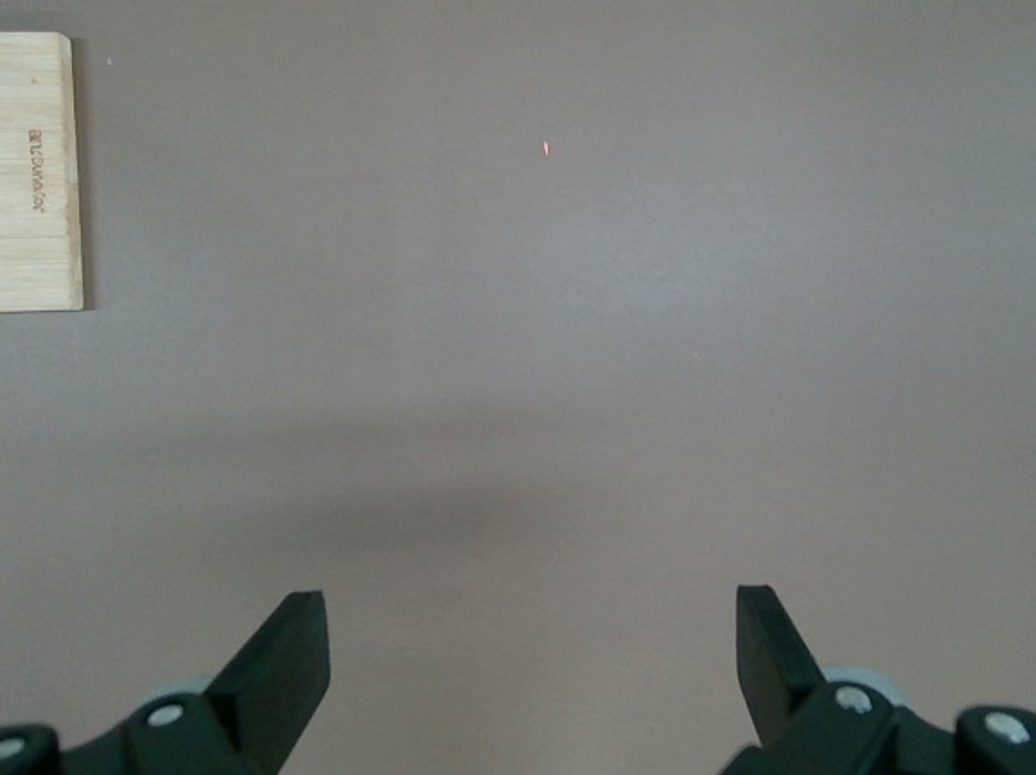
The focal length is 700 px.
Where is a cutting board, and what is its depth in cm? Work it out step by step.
Location: (42, 280)
Edges: (41, 33), (41, 309)
Size in pixels = 309 - 33 = 276 px
Real size ~ 23.6 cm
Distance from the camera = focal length * real size / size in pixels = 700 * 23.6 / 276 = 59.9 cm
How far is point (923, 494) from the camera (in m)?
0.646
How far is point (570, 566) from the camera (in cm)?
63.7
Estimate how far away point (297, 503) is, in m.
0.627
